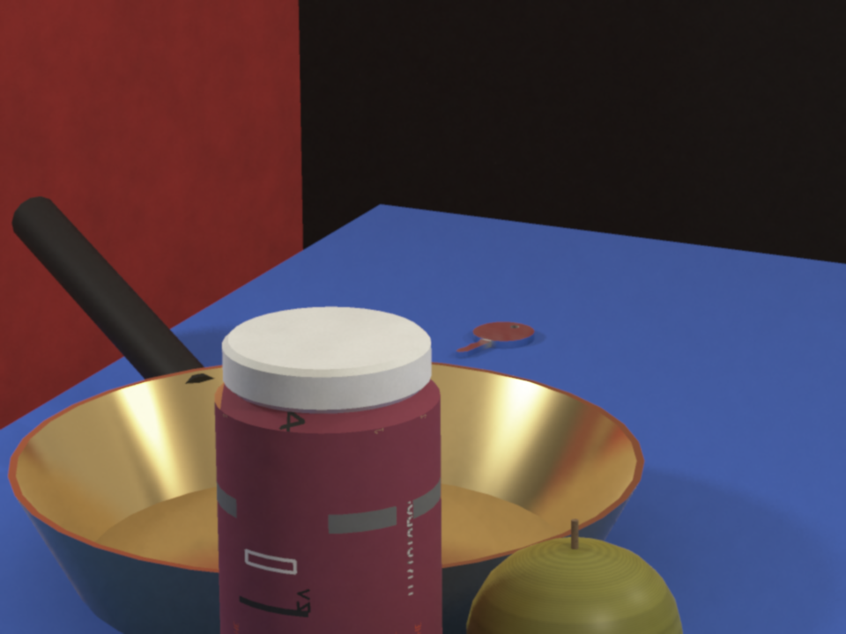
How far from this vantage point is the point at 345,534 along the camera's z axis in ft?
4.168

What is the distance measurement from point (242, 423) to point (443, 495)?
0.998 ft

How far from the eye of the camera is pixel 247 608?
1290mm

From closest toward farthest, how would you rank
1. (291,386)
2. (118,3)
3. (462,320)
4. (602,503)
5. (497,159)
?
1. (291,386)
2. (602,503)
3. (462,320)
4. (118,3)
5. (497,159)

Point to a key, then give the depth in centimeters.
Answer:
(498, 337), 175.3 centimeters

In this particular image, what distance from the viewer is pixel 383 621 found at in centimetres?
128.4

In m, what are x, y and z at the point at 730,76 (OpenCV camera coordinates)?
(0.267, -0.209, 3.417)

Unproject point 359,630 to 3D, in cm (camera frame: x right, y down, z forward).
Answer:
(-2.1, 10.2, 128.2)

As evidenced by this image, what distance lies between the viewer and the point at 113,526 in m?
1.535

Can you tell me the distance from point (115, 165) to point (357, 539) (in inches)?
45.51

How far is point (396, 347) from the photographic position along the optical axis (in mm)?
1278

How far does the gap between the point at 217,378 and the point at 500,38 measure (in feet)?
6.368

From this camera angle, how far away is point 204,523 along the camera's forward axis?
1.537 meters

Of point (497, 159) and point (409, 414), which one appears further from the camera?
point (497, 159)

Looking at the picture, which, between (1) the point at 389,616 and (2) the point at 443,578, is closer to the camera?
(1) the point at 389,616

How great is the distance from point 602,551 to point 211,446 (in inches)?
11.33

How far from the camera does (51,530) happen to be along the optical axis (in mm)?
1425

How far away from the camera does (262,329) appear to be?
4.253ft
